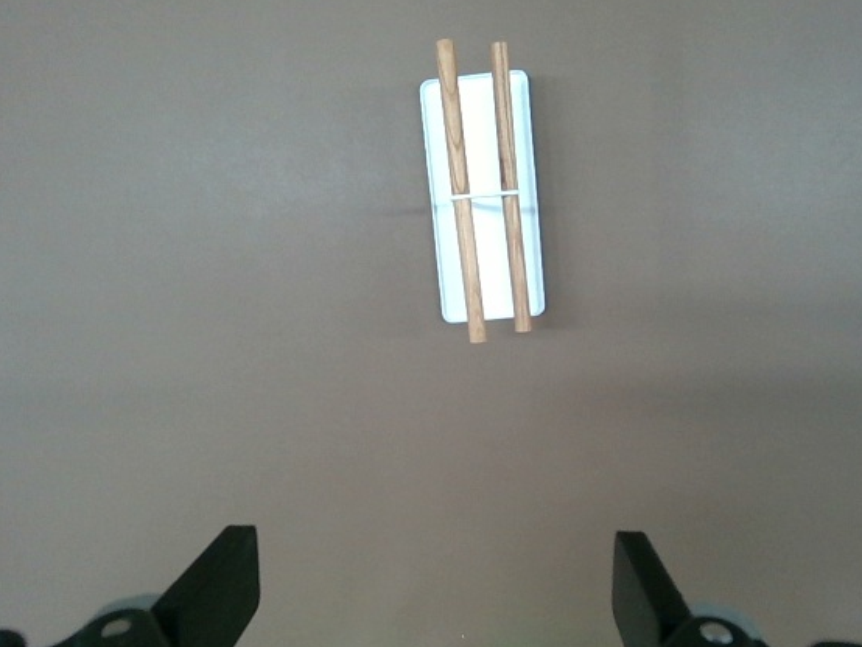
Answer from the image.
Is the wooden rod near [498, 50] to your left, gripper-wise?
No.
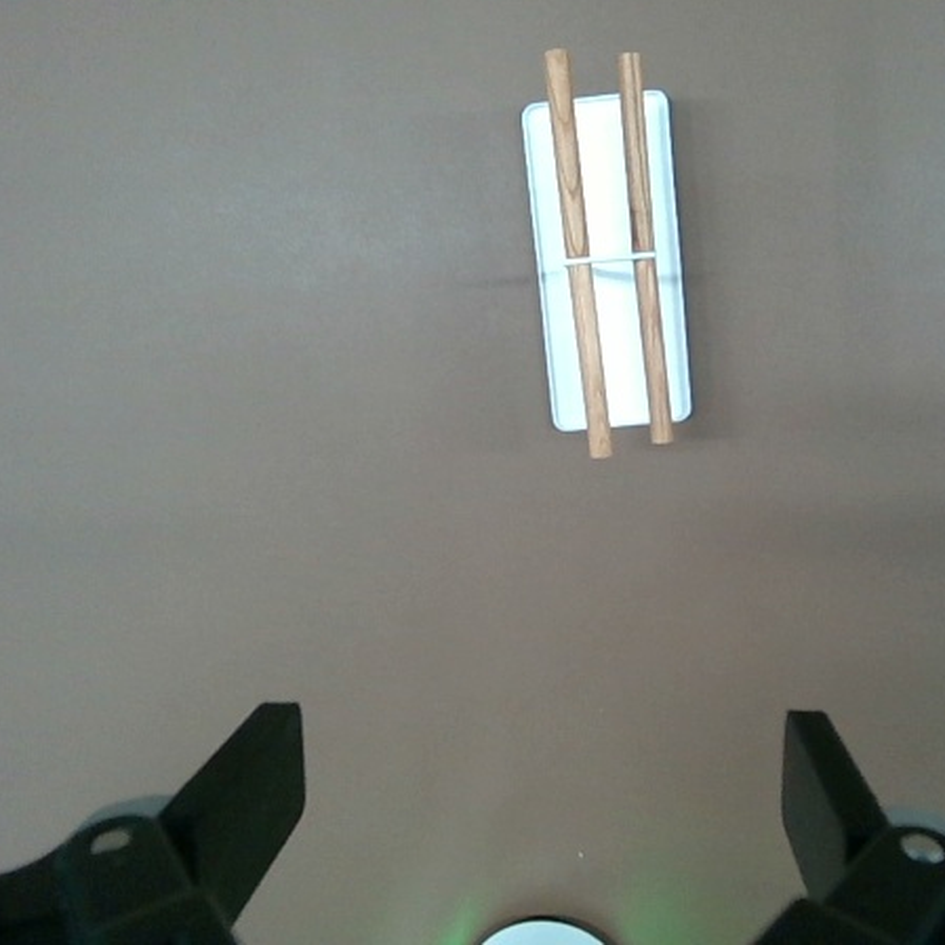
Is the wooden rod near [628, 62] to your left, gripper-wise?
No.
